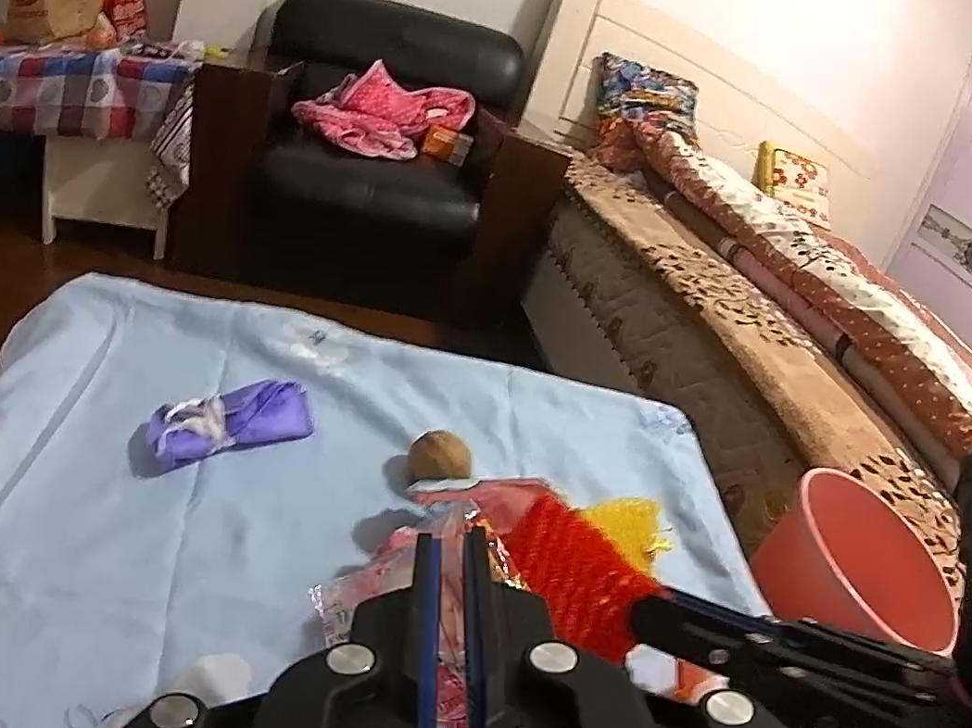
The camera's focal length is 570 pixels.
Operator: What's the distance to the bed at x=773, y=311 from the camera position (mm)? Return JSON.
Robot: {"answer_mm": 895}
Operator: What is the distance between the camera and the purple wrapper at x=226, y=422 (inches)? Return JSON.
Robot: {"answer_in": 11.7}
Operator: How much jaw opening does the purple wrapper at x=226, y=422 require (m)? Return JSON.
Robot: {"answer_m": 0.031}
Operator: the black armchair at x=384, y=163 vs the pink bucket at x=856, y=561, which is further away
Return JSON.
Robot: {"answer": "black armchair"}
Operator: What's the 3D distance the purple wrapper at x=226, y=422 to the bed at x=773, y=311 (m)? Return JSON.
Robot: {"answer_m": 0.939}
